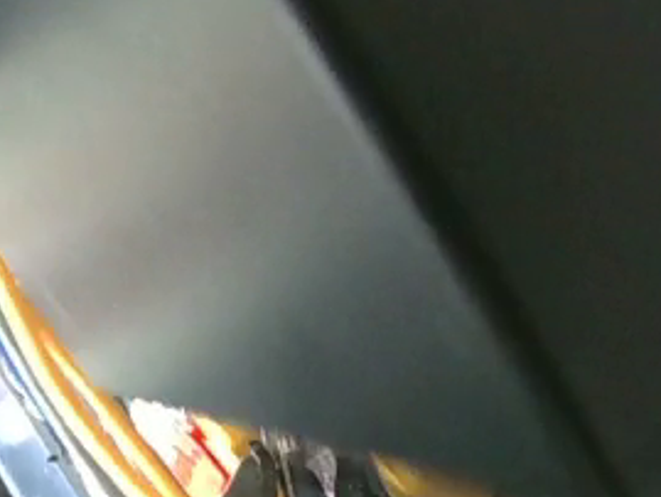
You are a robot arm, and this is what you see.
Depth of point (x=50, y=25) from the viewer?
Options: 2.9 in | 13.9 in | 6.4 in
2.9 in
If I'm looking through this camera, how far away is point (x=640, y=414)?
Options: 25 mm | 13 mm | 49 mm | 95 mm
49 mm
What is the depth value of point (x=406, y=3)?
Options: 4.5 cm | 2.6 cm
4.5 cm
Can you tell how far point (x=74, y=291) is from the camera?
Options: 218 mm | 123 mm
123 mm
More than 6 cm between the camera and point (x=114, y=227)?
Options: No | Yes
Yes
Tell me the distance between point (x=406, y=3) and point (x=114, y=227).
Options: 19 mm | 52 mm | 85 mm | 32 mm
52 mm
